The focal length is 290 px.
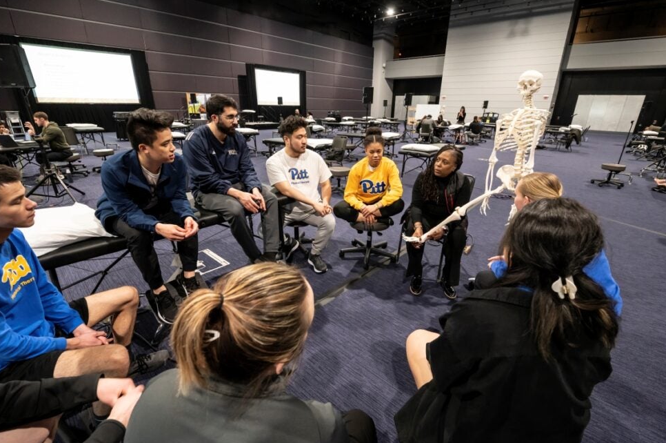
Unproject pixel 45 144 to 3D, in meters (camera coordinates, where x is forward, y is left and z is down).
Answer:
(5.37, 5.16, -1.38)

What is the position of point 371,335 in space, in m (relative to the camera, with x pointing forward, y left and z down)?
(2.13, -0.29, 0.83)

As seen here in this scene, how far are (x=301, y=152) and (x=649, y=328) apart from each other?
10.4ft

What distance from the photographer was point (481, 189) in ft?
19.3

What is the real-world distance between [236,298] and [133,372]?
1.66 m

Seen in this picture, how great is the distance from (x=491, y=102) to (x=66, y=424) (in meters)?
19.3

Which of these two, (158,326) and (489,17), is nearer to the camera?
(158,326)

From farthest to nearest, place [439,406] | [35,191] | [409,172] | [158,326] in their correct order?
[409,172] → [35,191] → [158,326] → [439,406]

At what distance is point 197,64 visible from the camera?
38.7 ft

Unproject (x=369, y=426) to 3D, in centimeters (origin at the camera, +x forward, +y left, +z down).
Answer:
(108, -13, 75)

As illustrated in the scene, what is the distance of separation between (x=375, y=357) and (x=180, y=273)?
1668 mm

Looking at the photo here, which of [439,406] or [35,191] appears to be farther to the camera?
[35,191]

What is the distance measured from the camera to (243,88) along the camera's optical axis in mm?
13219

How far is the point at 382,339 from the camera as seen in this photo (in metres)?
2.11

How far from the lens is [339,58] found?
16765mm

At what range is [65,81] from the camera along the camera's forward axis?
360 inches

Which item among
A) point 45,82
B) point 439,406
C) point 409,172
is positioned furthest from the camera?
point 45,82

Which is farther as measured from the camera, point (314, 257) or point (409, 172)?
point (409, 172)

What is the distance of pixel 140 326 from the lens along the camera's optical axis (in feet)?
7.15

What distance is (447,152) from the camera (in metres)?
2.45

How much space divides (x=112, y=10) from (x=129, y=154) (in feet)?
37.2

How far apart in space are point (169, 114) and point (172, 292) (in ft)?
4.23

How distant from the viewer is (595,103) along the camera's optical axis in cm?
1462
